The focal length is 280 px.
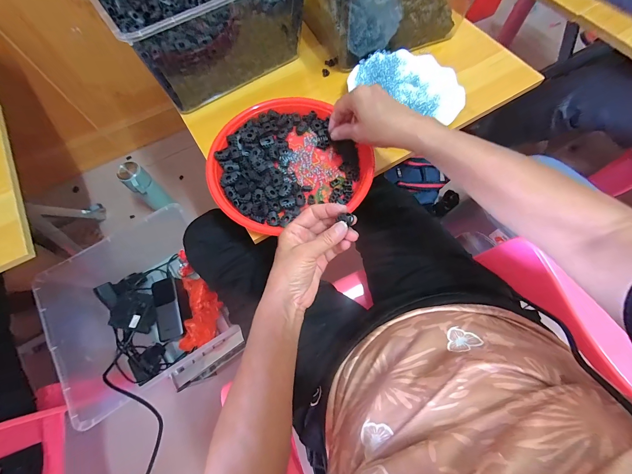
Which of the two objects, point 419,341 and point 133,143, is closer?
point 419,341

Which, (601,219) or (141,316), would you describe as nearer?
(601,219)

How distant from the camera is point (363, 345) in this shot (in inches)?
14.10

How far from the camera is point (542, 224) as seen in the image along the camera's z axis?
280 mm

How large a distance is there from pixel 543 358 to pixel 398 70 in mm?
475

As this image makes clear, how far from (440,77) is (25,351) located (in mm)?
879

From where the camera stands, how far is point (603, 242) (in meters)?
0.250

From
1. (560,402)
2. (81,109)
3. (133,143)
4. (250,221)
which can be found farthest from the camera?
(133,143)

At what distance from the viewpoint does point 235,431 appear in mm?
260

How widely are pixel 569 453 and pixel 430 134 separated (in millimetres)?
287

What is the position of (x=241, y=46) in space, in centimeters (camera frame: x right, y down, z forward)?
(-12.0, -30.6, 44.6)

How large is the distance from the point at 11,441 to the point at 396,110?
2.327ft

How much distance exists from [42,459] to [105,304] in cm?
26.4

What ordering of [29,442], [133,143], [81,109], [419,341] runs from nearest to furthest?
[419,341], [29,442], [81,109], [133,143]

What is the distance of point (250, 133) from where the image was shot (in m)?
0.417

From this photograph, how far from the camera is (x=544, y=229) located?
28.2 cm

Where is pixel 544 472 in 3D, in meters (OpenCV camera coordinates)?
(0.151, 0.155, 0.182)

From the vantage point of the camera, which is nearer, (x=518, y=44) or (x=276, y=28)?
(x=276, y=28)

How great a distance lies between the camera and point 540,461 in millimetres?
186

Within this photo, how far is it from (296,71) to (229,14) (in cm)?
15.2

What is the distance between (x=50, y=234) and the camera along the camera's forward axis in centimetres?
66.4

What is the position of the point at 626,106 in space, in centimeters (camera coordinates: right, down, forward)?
(70.8, -29.8, 62.9)

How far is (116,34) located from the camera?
34.2 centimetres
